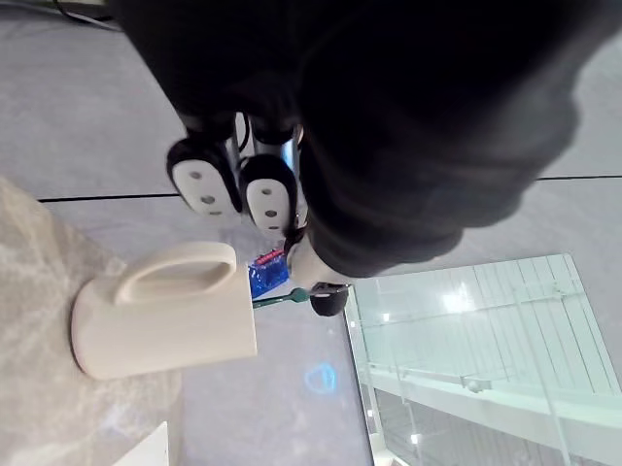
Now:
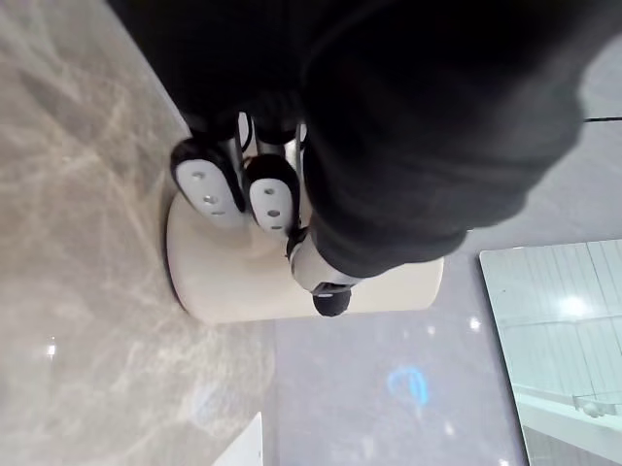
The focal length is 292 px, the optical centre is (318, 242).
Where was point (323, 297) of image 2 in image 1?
on the gripper
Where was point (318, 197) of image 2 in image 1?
on the gripper
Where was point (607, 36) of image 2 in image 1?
on the gripper
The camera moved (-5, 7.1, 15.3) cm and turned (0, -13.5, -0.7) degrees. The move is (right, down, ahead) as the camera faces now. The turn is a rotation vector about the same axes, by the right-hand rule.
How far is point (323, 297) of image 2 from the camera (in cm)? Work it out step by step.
Same point in image 1: it moves with the camera, so can't triangulate
Depth ≈ 12.2 cm
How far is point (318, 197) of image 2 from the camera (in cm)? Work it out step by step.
Same point in image 1: it moves with the camera, so can't triangulate
Depth ≈ 6.9 cm
